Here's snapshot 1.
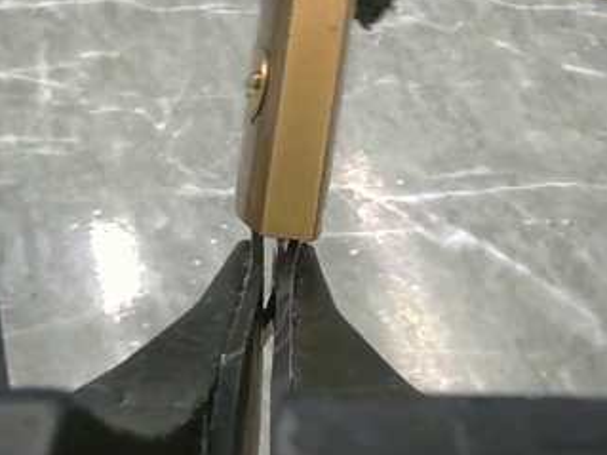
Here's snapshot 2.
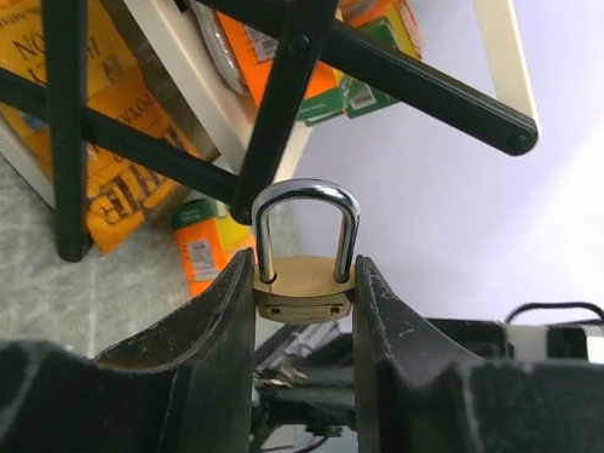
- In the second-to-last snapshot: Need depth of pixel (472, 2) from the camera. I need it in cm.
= 47.3
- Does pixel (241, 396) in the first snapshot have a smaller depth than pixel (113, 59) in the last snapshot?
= Yep.
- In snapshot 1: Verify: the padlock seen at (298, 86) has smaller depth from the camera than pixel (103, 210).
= Yep.
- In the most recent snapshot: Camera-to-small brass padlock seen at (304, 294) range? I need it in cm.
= 13.9
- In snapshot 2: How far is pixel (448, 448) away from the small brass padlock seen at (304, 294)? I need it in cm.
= 10.3
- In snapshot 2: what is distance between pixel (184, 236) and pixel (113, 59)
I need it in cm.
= 22.4
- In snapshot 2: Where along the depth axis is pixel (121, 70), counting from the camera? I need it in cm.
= 49.2
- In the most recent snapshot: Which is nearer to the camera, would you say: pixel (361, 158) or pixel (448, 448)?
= pixel (448, 448)
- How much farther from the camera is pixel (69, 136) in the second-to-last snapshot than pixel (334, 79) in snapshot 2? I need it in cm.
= 14.3
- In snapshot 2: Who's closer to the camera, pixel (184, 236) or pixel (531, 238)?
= pixel (184, 236)
